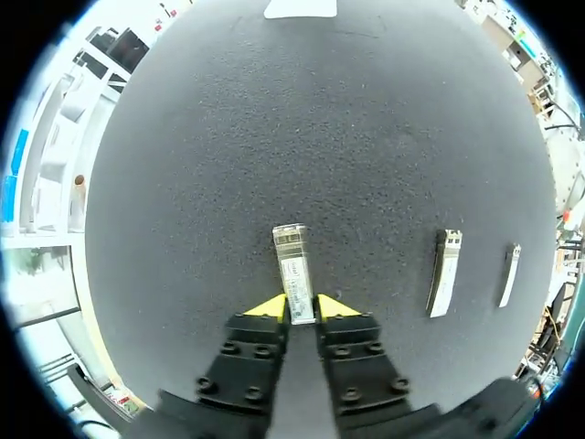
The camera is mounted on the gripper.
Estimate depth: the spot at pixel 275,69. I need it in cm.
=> 11.1 cm
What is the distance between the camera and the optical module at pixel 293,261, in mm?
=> 99 mm
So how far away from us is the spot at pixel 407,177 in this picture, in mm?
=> 101 mm
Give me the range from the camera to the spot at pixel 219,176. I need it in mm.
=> 110 mm
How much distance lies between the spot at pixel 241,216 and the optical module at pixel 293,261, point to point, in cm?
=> 4.0 cm
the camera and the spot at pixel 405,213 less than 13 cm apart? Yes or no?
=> Yes
